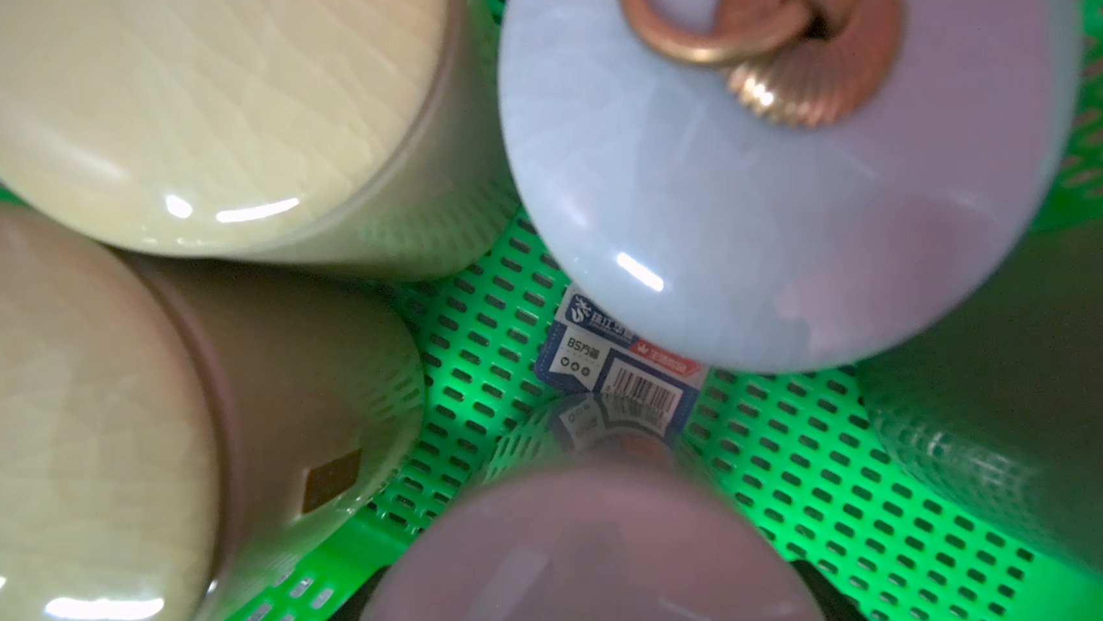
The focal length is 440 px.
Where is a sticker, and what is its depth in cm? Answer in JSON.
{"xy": [593, 358], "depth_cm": 14.9}
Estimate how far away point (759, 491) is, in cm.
15.0
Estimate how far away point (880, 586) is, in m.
0.15
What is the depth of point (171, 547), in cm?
6.2
